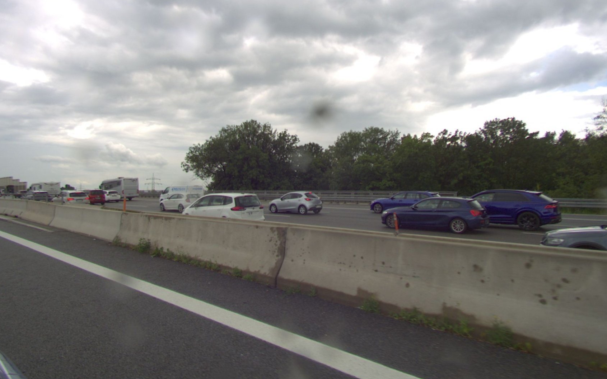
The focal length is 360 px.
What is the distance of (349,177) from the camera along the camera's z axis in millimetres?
73522

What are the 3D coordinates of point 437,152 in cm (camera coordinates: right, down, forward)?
(2811, -773, 7726)

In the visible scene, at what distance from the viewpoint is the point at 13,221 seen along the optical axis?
14.5 metres

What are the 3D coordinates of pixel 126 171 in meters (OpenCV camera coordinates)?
(-4.77, -0.46, 9.35)

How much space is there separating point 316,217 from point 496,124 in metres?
67.0

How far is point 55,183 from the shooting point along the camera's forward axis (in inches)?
1814

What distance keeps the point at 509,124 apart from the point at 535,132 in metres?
6.92

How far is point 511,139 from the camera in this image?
236 feet

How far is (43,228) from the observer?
12.2 m

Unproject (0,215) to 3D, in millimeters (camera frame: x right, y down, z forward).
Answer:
(-15637, 1323, 17627)

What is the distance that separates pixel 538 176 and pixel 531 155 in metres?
5.27

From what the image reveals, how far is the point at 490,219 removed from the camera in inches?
539

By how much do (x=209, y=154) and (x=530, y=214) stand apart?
6946cm

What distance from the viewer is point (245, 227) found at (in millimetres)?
11641

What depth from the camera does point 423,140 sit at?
2879 inches

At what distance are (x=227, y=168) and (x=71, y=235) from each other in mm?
62832

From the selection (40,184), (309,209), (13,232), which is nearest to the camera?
(13,232)

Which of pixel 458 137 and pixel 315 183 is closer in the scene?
pixel 458 137

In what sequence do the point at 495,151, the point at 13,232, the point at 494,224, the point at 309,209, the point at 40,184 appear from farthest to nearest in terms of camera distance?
the point at 495,151
the point at 40,184
the point at 309,209
the point at 494,224
the point at 13,232

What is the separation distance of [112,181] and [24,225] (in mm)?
37637

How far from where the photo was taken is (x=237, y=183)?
7494 centimetres

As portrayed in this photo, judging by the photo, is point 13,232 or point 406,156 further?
point 406,156

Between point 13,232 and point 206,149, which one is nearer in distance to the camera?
point 13,232
